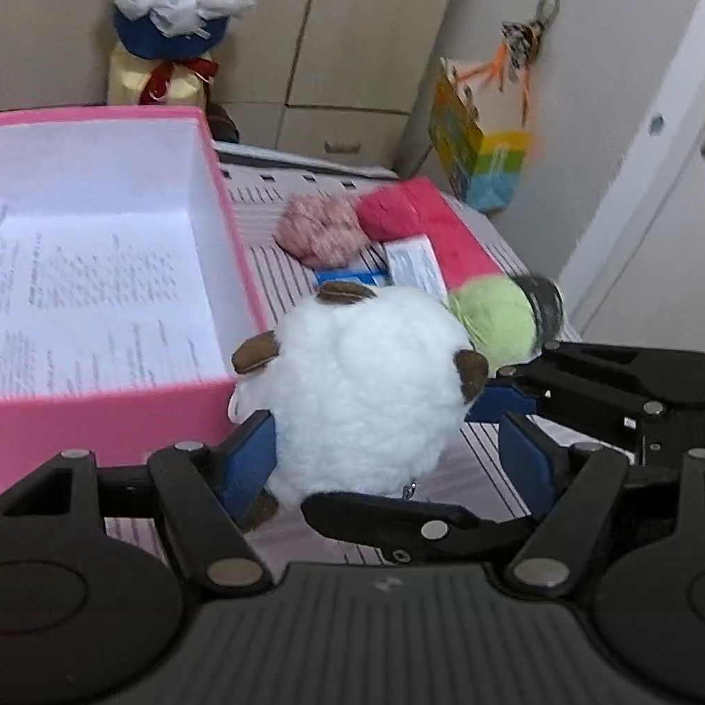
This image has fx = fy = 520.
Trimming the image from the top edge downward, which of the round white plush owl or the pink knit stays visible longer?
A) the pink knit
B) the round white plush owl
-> B)
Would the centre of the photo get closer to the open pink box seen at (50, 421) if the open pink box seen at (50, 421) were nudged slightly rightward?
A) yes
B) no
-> A)
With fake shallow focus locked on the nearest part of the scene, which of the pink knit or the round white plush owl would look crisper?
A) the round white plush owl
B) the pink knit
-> A)
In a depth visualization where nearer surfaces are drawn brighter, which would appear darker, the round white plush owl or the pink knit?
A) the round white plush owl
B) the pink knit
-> B)
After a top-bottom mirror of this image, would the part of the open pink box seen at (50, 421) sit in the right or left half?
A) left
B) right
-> A)
